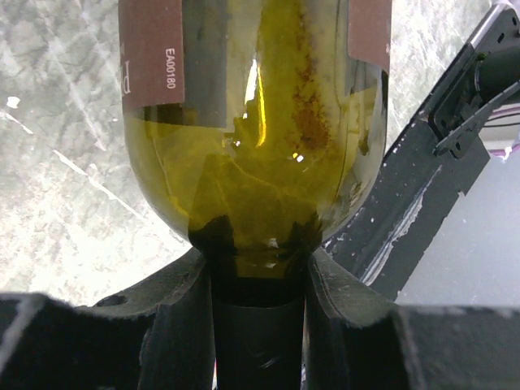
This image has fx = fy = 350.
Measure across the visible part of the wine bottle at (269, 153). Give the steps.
Physical span ≈ 6.8 cm
Edges: (128, 153), (383, 153)
Apparent span = 383 - 128 = 255 px
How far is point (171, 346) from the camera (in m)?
0.070
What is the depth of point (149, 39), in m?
0.074
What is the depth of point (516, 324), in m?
0.032
